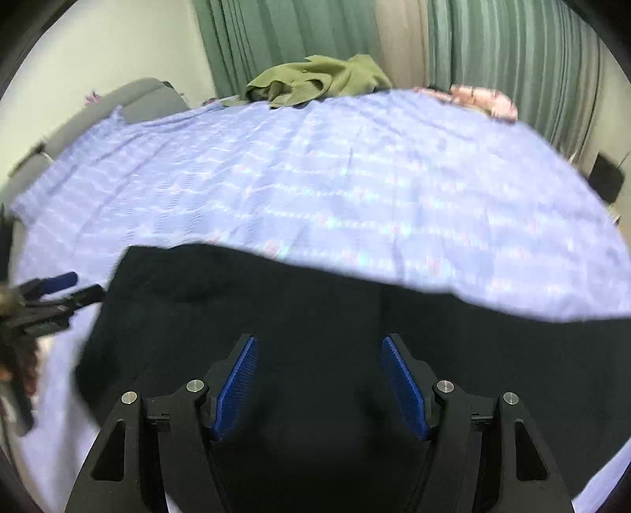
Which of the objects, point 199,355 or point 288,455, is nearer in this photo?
point 288,455

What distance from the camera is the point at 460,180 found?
30.9cm

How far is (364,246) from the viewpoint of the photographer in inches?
9.83

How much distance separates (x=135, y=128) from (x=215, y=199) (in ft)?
2.606

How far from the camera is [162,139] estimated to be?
0.663m

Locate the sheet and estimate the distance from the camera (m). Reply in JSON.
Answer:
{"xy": [315, 169], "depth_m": 0.346}

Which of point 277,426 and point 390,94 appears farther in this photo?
point 390,94

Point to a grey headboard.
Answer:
(130, 98)

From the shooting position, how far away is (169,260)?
0.780 ft

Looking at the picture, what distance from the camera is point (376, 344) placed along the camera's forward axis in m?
0.176

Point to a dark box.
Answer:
(607, 177)

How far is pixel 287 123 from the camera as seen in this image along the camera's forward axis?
1.703 feet

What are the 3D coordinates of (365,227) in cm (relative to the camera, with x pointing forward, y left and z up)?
(26.5, -5.3, 4.9)

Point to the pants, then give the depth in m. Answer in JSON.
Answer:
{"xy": [315, 315], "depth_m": 0.194}

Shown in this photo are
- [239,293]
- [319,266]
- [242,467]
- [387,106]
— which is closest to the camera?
[242,467]

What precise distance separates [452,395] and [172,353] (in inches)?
8.43

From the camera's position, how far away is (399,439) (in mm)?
132

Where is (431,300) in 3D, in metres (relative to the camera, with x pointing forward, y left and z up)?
(0.193, -0.097, -0.025)

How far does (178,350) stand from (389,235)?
24.1 cm

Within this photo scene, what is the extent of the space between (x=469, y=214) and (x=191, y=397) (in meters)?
0.329

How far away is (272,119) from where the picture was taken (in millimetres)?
561
